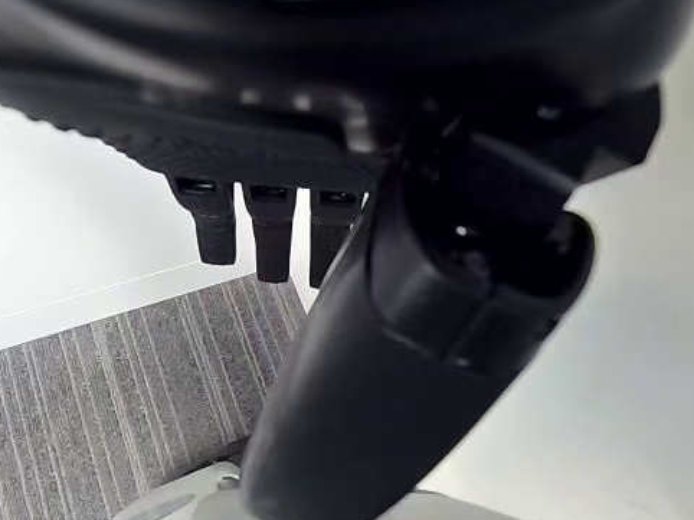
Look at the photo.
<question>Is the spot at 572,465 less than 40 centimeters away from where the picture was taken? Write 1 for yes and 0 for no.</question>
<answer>1</answer>
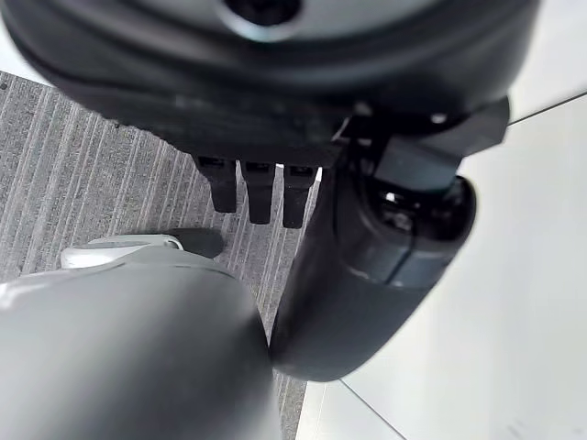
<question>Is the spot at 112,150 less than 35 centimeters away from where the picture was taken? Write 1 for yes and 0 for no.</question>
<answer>0</answer>
